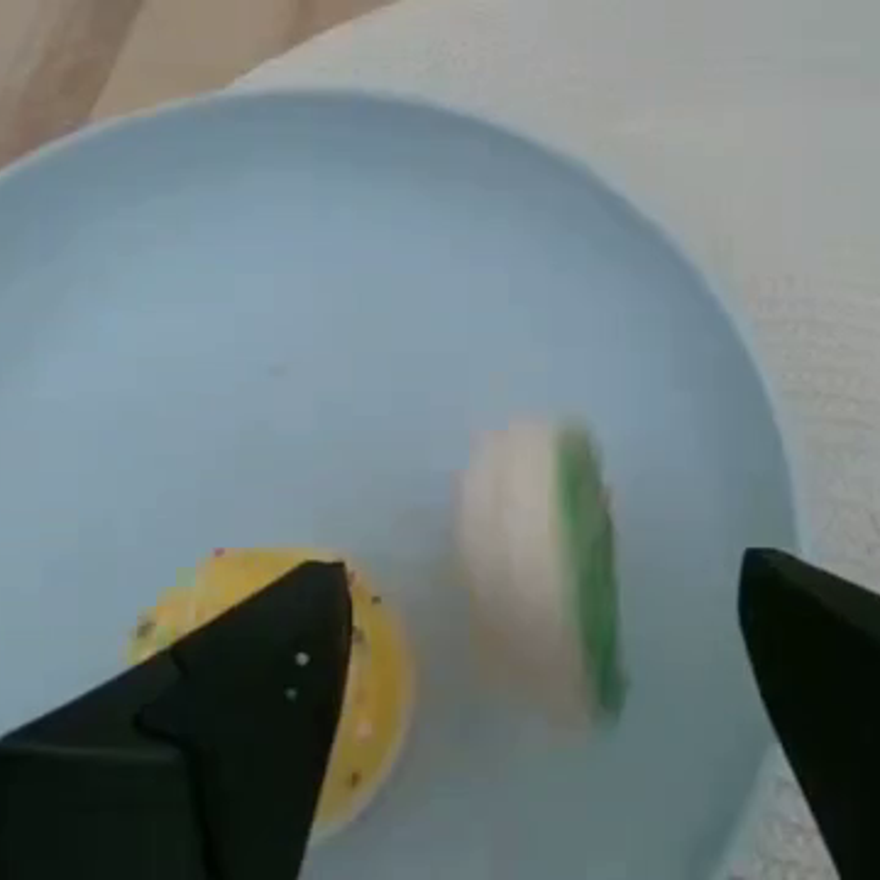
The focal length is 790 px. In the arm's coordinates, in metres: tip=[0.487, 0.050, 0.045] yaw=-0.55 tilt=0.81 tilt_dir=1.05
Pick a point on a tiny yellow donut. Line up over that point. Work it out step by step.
Tiny yellow donut: pixel (233, 573)
Where the gripper would land: (534, 641)
Gap right in the picture ~ -0.051 m
Gap up in the picture ~ 0.007 m
Picture right, in the arm's axes = (cos(yaw), sin(yaw)) = (cos(-0.55), sin(-0.55)) = (0.853, -0.523)
Picture up, in the arm's axes = (-sin(yaw), cos(yaw)) = (0.523, 0.853)
Move = gap right * picture right + gap up * picture up = -0.051 * (0.853, -0.523) + 0.007 * (0.523, 0.853) = (-0.040, 0.033) m
Target = tip + move = (0.487, 0.050) + (-0.040, 0.033) = (0.447, 0.083) m
Distance to move = sqrt((-0.040)**2 + 0.033**2) = 0.052 m
Lined up before moving (within 0.02 m)? 0.052 >= 0.02, so no
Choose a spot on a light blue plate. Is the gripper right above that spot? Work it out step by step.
Light blue plate: pixel (189, 353)
Where the gripper would land: (534, 641)
Gap right in the picture ~ -0.069 m
Gap up in the picture ~ 0.057 m
Picture right, in the arm's axes = (cos(yaw), sin(yaw)) = (cos(-0.55), sin(-0.55)) = (0.853, -0.523)
Picture up, in the arm's axes = (-sin(yaw), cos(yaw)) = (0.523, 0.853)
Move = gap right * picture right + gap up * picture up = -0.069 * (0.853, -0.523) + 0.057 * (0.523, 0.853) = (-0.029, 0.085) m
Target = tip + move = (0.487, 0.050) + (-0.029, 0.085) = (0.458, 0.135) m
Distance to move = sqrt((-0.029)**2 + 0.085**2) = 0.090 m
Lined up (within 0.02 m)? 0.090 >= 0.02, so no
